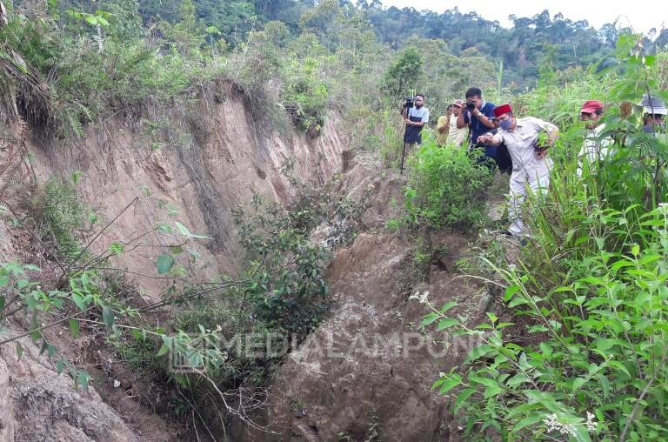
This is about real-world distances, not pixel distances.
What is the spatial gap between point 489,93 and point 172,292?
23.0 ft

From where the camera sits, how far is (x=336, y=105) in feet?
47.7

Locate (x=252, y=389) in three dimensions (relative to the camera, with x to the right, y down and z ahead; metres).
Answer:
(-0.82, 1.69, 5.51)

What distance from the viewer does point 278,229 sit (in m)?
7.08

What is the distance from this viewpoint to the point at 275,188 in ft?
34.6

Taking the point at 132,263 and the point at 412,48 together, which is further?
the point at 412,48

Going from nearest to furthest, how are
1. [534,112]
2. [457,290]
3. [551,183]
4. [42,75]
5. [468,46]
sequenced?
[551,183] → [457,290] → [42,75] → [534,112] → [468,46]

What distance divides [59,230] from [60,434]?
7.29 feet

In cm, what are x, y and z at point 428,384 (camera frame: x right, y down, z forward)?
(84, 144, 485)

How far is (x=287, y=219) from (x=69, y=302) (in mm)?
2883

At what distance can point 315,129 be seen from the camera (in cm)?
1295

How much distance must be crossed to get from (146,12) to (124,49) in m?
17.4

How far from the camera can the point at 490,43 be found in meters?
40.7

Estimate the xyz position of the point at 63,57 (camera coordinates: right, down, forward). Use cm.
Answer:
(-302, -182, 612)

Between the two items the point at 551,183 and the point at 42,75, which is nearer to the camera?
the point at 551,183

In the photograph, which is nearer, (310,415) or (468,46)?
(310,415)

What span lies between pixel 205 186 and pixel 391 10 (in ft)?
153

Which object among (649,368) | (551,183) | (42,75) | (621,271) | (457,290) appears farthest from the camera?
(42,75)

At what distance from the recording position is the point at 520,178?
17.4 feet

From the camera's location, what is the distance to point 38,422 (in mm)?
4156

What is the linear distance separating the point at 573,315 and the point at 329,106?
1147 centimetres

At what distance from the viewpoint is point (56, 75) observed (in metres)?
6.16

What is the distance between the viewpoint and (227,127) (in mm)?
9625
